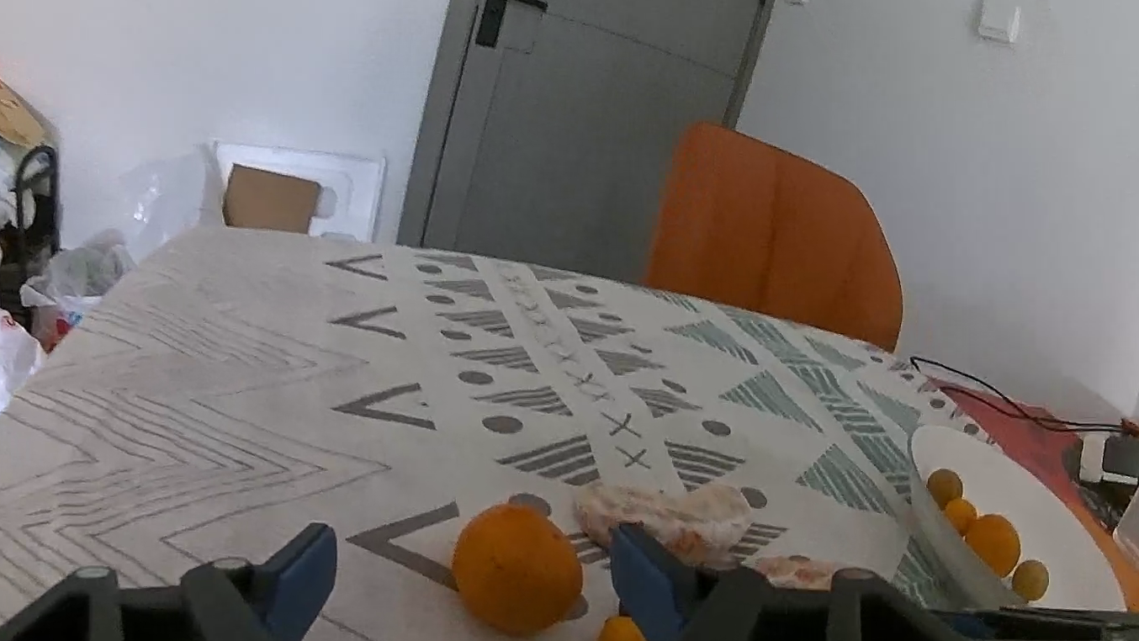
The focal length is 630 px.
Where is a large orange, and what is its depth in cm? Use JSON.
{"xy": [518, 570], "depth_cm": 17.9}
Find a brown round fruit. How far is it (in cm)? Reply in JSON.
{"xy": [944, 484], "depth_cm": 30.5}
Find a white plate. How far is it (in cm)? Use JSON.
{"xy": [999, 487], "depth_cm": 32.5}
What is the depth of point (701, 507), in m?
0.250
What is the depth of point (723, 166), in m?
0.728
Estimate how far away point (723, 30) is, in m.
1.458
